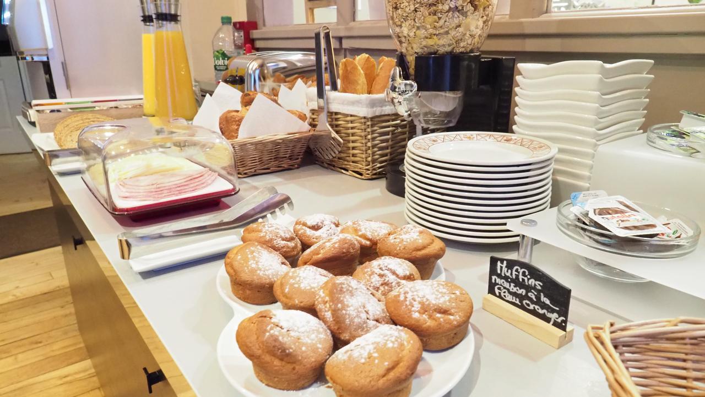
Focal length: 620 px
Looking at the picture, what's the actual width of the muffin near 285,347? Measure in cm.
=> 6.6 cm
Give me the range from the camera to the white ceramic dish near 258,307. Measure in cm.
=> 52.9 cm
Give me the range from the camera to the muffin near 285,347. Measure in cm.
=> 43.1 cm
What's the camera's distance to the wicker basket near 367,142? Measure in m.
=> 0.907 m
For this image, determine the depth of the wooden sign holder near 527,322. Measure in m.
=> 0.519 m
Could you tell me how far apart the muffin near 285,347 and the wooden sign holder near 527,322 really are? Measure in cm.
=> 21.3 cm
